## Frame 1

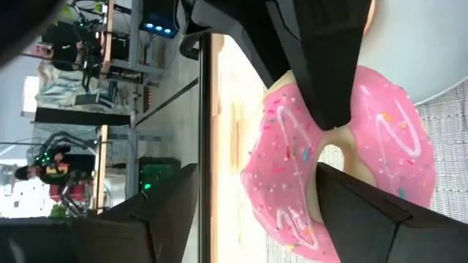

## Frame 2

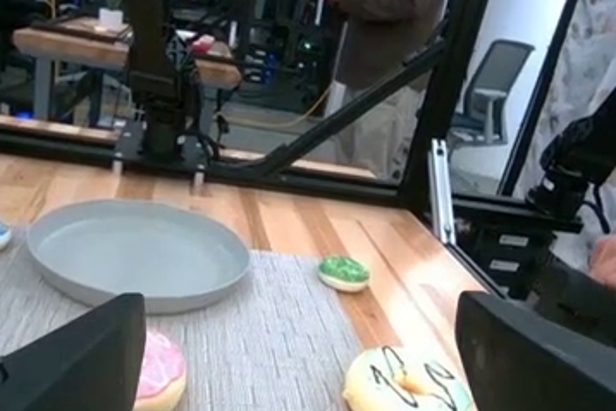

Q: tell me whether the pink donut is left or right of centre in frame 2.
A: Left
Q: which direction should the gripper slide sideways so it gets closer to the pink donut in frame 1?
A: Right
